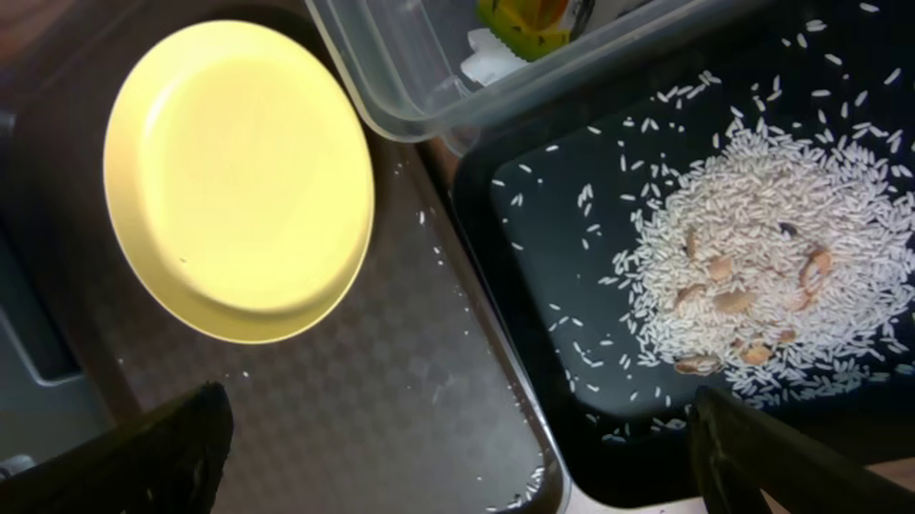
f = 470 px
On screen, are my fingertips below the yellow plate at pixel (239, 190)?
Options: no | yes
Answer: yes
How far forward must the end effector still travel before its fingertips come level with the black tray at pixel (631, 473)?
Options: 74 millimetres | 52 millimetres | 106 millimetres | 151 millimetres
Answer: 106 millimetres
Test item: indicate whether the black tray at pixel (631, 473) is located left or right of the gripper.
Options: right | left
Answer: right
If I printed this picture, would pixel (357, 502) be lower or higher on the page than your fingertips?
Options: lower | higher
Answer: lower
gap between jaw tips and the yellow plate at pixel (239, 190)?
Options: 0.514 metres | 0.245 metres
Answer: 0.245 metres
